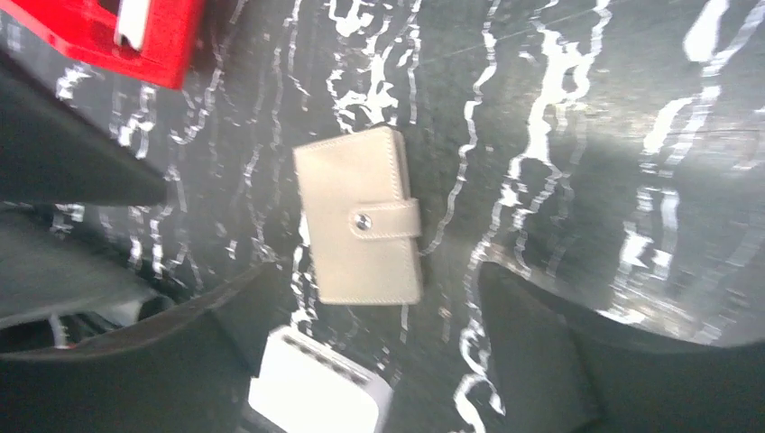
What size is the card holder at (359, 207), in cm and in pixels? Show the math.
Physical span: about 10.4 cm
Edges: (348, 135), (378, 304)
Apparent span = sqrt((378 - 348)^2 + (304 - 135)^2) = 172 px
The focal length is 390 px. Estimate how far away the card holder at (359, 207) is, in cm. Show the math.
Distance = focal length * physical span / apparent span = 390 * 10.4 / 172 = 23.6 cm
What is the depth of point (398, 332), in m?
0.263
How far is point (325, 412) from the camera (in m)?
0.275
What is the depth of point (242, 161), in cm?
30.2
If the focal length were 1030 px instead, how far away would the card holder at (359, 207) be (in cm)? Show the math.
Distance = focal length * physical span / apparent span = 1030 * 10.4 / 172 = 62.3 cm
